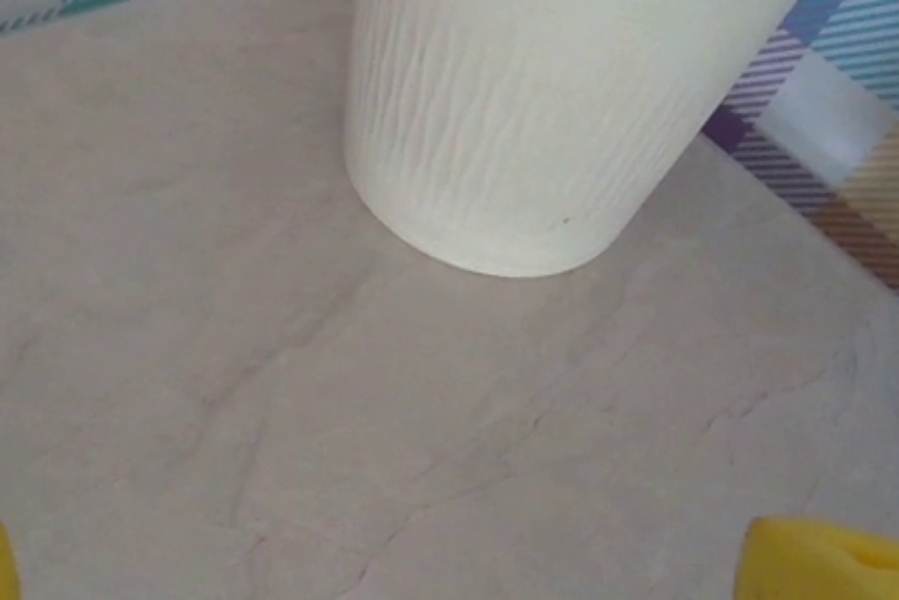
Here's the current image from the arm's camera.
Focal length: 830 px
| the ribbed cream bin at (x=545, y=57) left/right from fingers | 0.085 m to the right. |
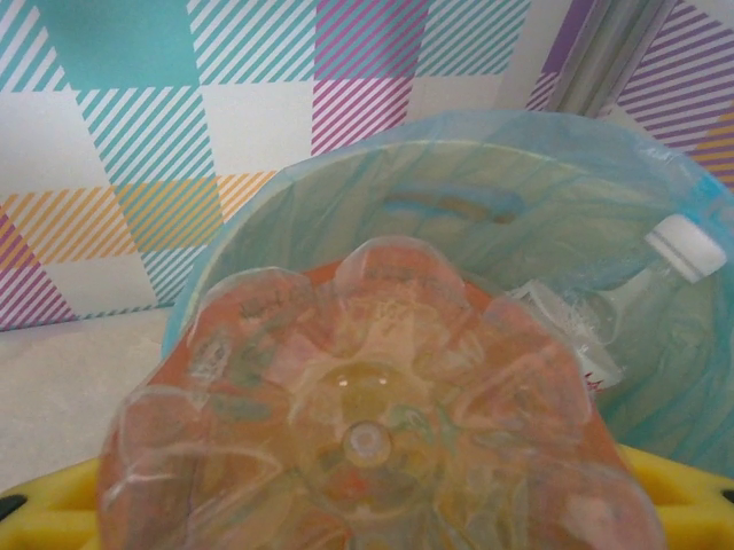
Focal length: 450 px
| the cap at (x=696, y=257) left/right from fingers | 0.145 m to the right. |
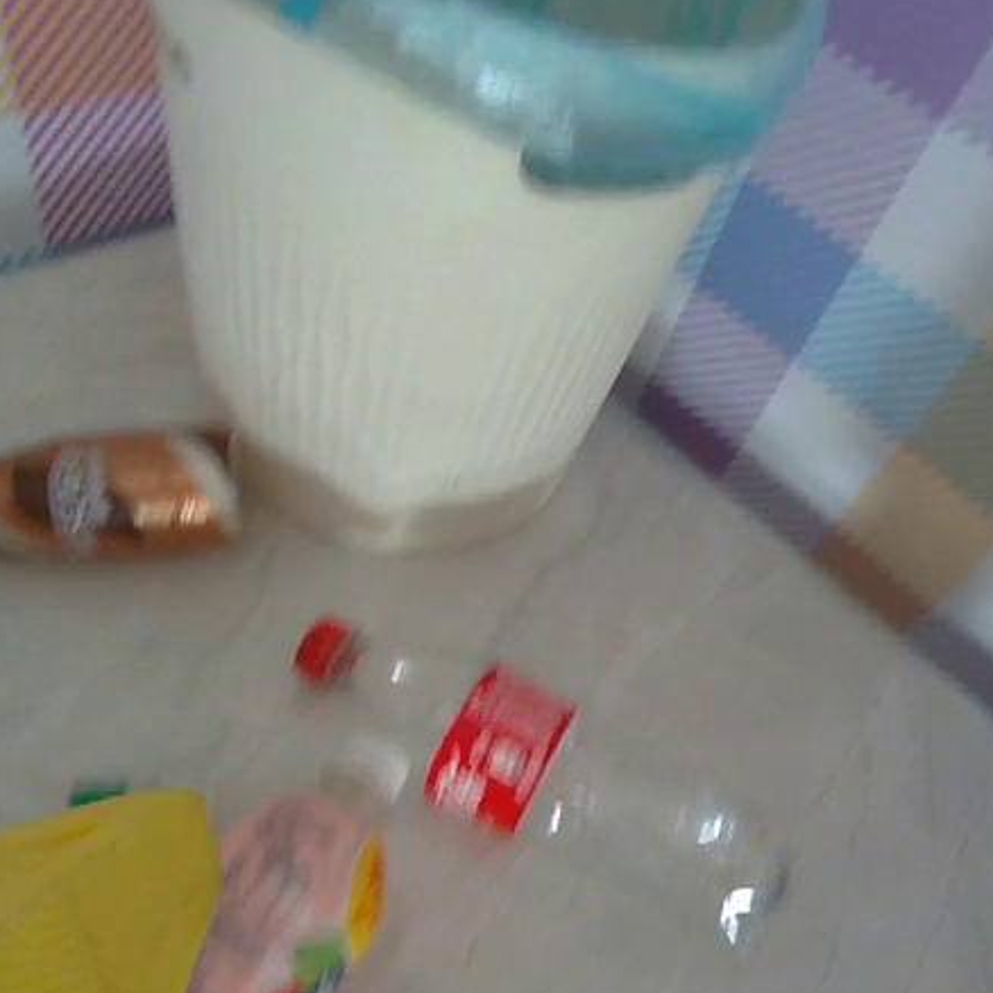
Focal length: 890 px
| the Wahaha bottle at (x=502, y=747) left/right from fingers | 0.054 m to the left. |
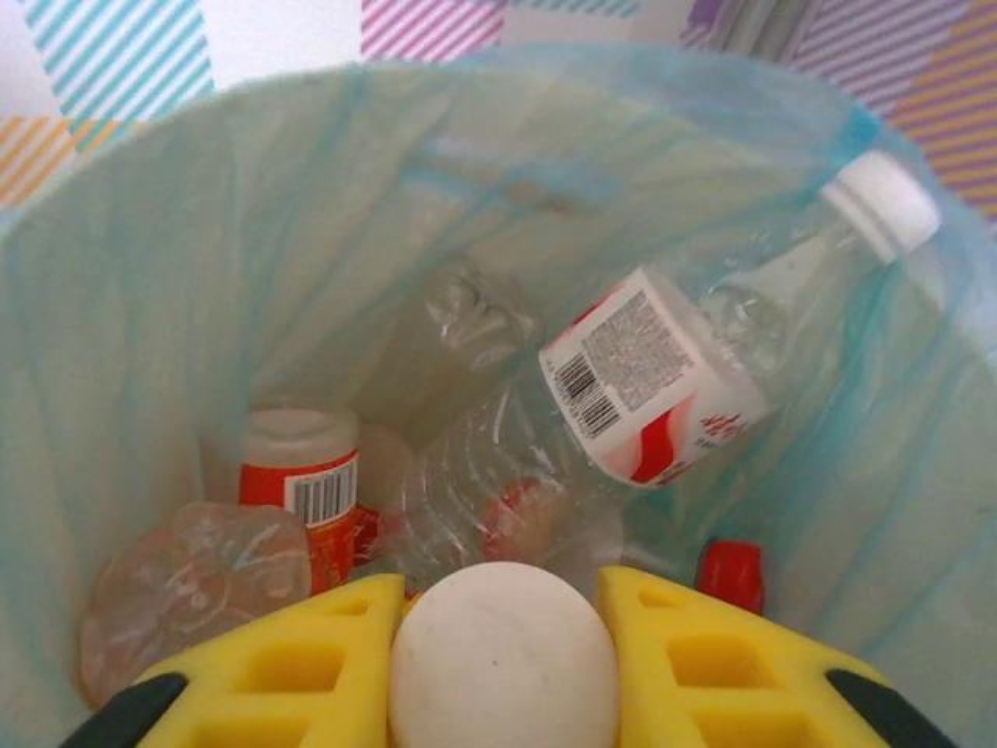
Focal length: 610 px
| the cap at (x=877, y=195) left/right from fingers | 0.108 m to the right. |
